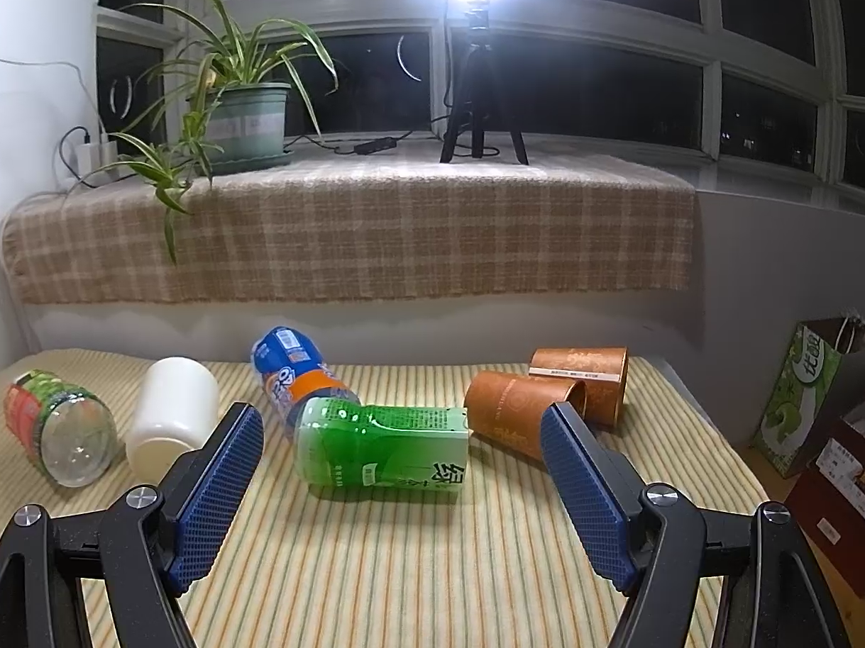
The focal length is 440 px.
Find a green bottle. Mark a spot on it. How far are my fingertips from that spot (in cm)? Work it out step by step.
Where the fingertips would meet: pixel (405, 411), depth ≈ 12.9 cm
Green bottle: pixel (345, 442), depth ≈ 27.4 cm
Ahead = object depth - fingertip depth = 27.4 - 12.9 = 14.5 cm
Right of the fingertips ≈ -3.9 cm
Down from the fingertips ≈ 6.3 cm
Straight-line distance = √(ahead² + right² + down²) = √(14.5² + (-3.9)² + 6.3²) = 16.3 cm
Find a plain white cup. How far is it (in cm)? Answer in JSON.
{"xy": [175, 416], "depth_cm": 27.2}
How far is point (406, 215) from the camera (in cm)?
43.5
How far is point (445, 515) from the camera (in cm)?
27.5
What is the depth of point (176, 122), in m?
1.039
